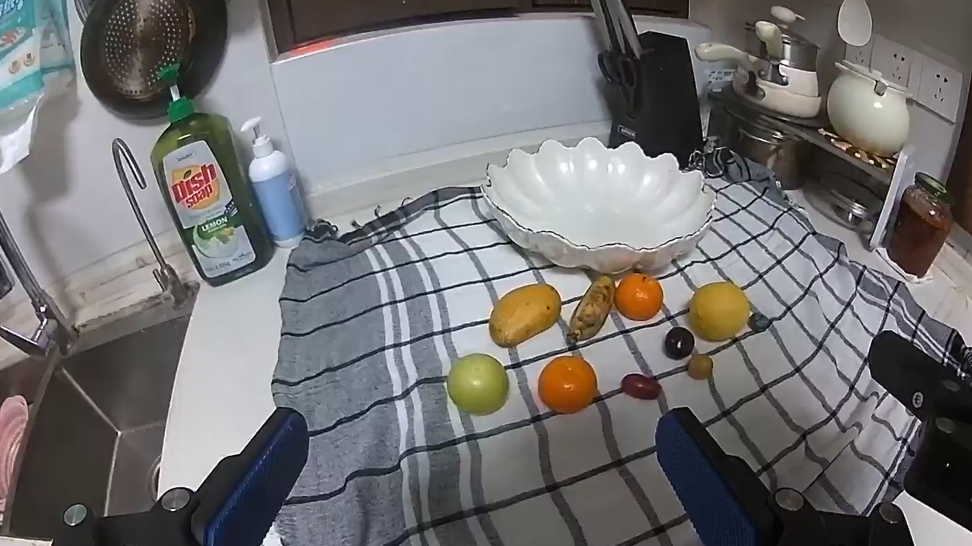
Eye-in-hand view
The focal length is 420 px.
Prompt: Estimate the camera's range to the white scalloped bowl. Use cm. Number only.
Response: 55.7

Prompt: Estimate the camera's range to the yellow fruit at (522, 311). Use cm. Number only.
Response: 37.5

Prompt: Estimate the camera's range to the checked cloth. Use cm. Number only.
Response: 24.9

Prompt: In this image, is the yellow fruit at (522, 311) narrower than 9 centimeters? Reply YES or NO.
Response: YES.

